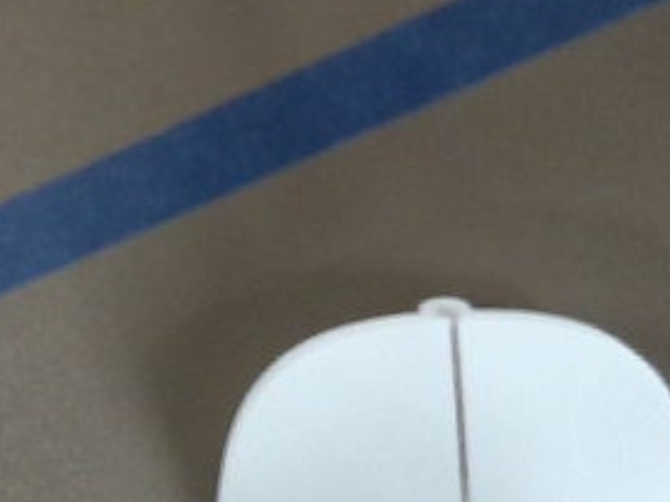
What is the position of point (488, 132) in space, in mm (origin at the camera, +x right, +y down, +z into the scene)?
(19, -15, 141)

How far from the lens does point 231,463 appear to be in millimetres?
134

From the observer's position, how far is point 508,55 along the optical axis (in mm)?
137

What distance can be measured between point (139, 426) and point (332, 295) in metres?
0.031

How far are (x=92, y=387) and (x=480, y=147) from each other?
2.31 inches

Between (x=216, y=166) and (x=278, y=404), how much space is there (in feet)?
0.099

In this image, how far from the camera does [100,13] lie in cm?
13.6

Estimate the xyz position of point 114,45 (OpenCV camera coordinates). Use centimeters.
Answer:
(-2.6, -2.5, 13.7)

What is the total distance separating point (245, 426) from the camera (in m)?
0.134

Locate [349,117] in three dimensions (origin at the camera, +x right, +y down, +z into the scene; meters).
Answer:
(0.002, -0.016, 0.140)

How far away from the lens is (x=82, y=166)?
14.2 cm

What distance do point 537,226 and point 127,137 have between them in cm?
5.2

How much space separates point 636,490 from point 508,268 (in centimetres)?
3.1

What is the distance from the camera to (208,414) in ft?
0.502

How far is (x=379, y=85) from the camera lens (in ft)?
0.454

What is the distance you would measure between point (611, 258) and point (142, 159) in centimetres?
6.0

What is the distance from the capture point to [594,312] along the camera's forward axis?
14.9cm

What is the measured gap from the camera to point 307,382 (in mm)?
133
